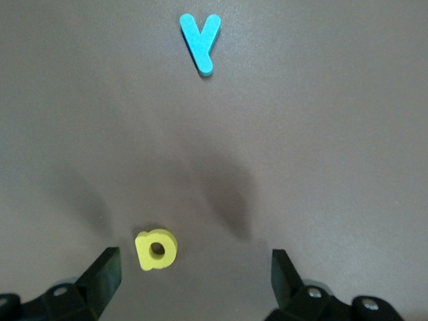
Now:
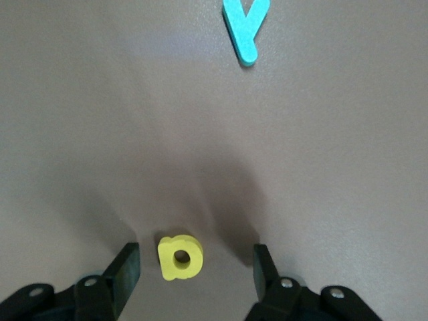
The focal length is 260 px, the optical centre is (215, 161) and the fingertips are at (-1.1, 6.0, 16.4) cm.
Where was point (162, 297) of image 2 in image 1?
[142, 286]
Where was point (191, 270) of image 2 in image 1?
[166, 260]
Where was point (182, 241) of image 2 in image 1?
[156, 235]
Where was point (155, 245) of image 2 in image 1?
[133, 238]
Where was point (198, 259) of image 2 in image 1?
[172, 250]
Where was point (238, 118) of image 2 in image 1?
[202, 122]
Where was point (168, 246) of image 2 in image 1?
[144, 239]
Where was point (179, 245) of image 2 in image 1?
[154, 238]
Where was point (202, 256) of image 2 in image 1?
[175, 247]
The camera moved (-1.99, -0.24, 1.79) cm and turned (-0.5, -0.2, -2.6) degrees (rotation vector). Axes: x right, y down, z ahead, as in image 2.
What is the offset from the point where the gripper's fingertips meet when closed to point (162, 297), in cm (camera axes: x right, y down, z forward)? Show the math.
Match in image 1: (142, 286)
Lens distortion: small
With the camera's turn undone = (142, 286) rotated by (0.5, 0.2, 2.6) degrees = (138, 280)
Disparity in x = 138 - 162 = -24 px
Pixels from centre = 138 - 215 = -77 px
Depth = (focal length × move right - pixels from centre × move ahead) / disparity = (260 × (-1.99) - (-77) × 1.79) / (-24) = (-517.4 - (-137.83)) / (-24) = -379.57 / (-24) = 15.8 cm
Right of the camera = (x - centre x) × depth / focal length = (162 - 215) × 15.8 / 260 = -3.2 cm
Down from the camera = (y - centre y) × depth / focal length = (297 - 161) × 15.8 / 260 = 8.3 cm
Offset = (right, down, depth) - fingertips = (-3.2, 8.3, 15.8) - (-1.1, 6.0, 16.4) = (-2.1, 2.3, -0.6) cm
Between the fingers? no
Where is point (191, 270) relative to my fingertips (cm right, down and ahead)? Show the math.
Match in image 1: (166, 260)
Lens distortion: small
With the camera's turn undone = (166, 260) rotated by (0.5, 0.2, 2.6) degrees = (163, 255)
Disparity in x = 163 - 191 = -28 px
Pixels from centre = 163 - 215 = -52 px
Depth = (focal length × move right - pixels from centre × move ahead) / disparity = (260 × (-1.99) - (-52) × 1.79) / (-28) = (-517.4 - (-93.08)) / (-28) = -424.32 / (-28) = 15.2 cm
Right of the camera = (x - centre x) × depth / focal length = (191 - 215) × 15.2 / 260 = -1.4 cm
Down from the camera = (y - centre y) × depth / focal length = (270 - 161) × 15.2 / 260 = 6.4 cm
Offset = (right, down, depth) - fingertips = (-1.4, 6.4, 15.2) - (-1.1, 6.0, 16.4) = (-0.3, 0.4, -1.2) cm
Between the fingers? yes
